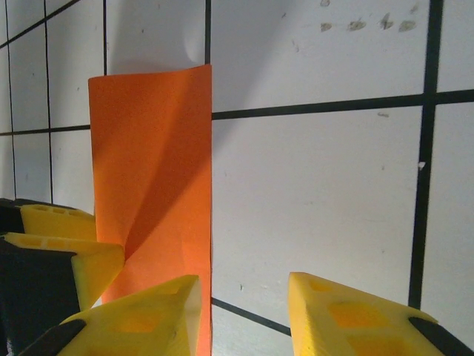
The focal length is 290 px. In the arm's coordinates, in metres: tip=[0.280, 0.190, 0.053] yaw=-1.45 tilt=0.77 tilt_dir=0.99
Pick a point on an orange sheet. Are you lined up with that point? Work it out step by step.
Orange sheet: pixel (150, 119)
Where the gripper would land if lowered straight down: (302, 258)
Error right in the picture ~ -0.094 m
Error up in the picture ~ 0.074 m
Picture right, in the arm's axes = (cos(yaw), sin(yaw)) = (cos(-1.45), sin(-1.45)) = (0.121, -0.993)
Picture up, in the arm's axes = (-sin(yaw), cos(yaw)) = (0.993, 0.121)
Move = error right * picture right + error up * picture up = -0.094 * (0.121, -0.993) + 0.074 * (0.993, 0.121) = (0.062, 0.102) m
Goal = tip + move = (0.280, 0.190) + (0.062, 0.102) = (0.342, 0.292) m
Distance to move = sqrt(0.062**2 + 0.102**2) = 0.119 m
Lined up (within 0.02 m)? 0.119 >= 0.02, so no
